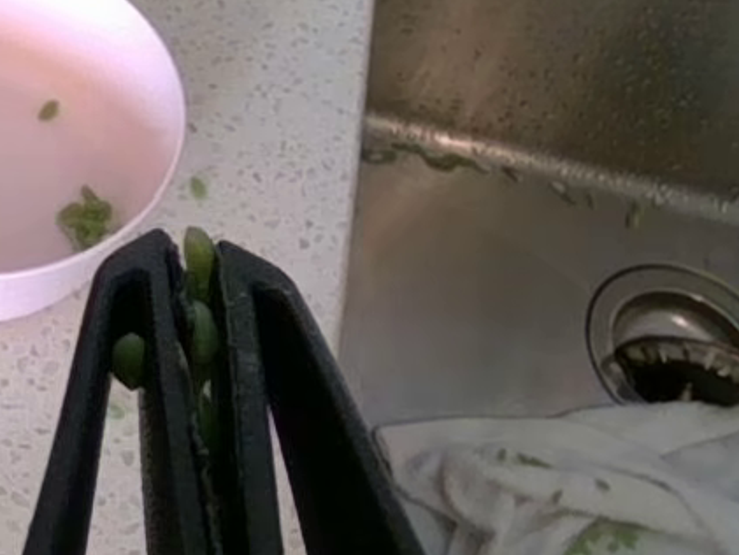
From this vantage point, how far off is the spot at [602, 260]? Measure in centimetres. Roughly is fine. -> Looks like 72 cm.
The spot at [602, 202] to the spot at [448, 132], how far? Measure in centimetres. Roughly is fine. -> roughly 10 cm
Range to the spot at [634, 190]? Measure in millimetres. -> Looks like 755 mm.
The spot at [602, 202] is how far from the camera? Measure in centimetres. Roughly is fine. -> Roughly 74 cm.
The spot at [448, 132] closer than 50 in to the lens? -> yep
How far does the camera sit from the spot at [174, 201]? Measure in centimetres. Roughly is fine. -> 37 cm, roughly.
